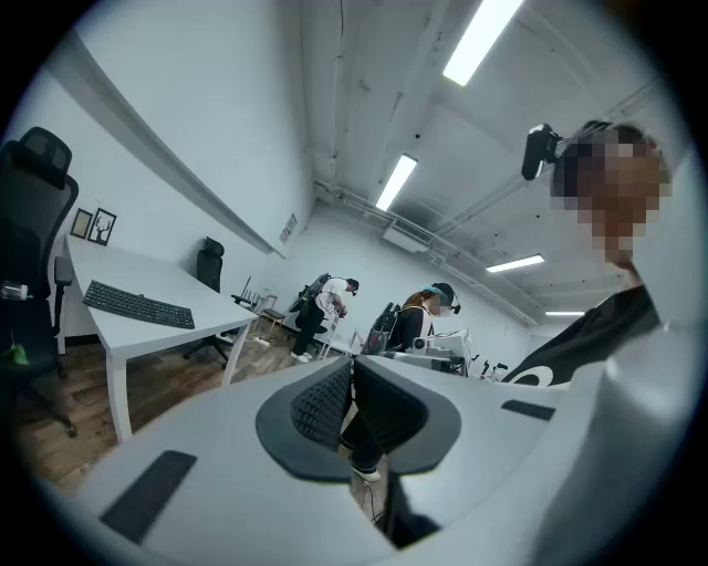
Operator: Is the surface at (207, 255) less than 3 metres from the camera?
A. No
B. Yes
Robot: B
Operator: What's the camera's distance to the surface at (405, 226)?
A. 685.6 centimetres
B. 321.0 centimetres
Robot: B
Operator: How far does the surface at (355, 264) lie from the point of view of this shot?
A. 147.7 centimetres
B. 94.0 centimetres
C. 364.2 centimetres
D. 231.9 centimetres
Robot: C
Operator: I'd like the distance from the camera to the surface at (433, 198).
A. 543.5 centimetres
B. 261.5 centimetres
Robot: B
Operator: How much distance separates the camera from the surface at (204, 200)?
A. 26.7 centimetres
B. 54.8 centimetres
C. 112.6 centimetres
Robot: C
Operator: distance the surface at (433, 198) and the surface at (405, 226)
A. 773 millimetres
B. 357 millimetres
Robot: A
